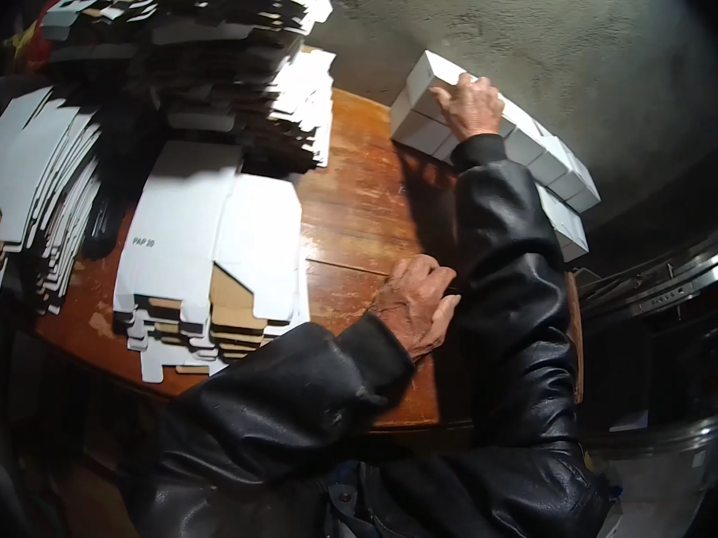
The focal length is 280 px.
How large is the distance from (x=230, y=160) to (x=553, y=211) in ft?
2.11

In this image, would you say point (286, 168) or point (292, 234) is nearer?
point (292, 234)

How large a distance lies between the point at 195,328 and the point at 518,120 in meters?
0.62

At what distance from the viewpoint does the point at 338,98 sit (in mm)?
485

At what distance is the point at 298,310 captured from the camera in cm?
30.1

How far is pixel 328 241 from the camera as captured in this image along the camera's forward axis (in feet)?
1.18

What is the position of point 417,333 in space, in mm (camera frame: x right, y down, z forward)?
(53, 58, 241)

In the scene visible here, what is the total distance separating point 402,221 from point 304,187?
0.517ft

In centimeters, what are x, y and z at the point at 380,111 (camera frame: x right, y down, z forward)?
(4.6, -33.0, 51.1)

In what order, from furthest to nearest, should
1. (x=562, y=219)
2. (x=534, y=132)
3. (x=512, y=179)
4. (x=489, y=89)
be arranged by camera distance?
(x=562, y=219)
(x=534, y=132)
(x=489, y=89)
(x=512, y=179)

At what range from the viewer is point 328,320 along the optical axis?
12.68 inches

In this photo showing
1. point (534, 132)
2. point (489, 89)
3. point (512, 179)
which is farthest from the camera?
point (534, 132)

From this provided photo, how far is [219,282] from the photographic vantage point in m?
0.25

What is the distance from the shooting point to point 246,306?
0.26 m

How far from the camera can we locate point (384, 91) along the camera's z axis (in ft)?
1.60

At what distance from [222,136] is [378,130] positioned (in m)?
0.30

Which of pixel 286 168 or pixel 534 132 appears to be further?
pixel 534 132

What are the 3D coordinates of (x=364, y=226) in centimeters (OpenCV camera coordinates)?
(0.8, -6.0, 39.2)

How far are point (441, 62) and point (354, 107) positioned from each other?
198 mm

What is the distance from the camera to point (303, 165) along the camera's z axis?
0.39m

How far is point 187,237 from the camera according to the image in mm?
252

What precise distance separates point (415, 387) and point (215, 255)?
0.949ft
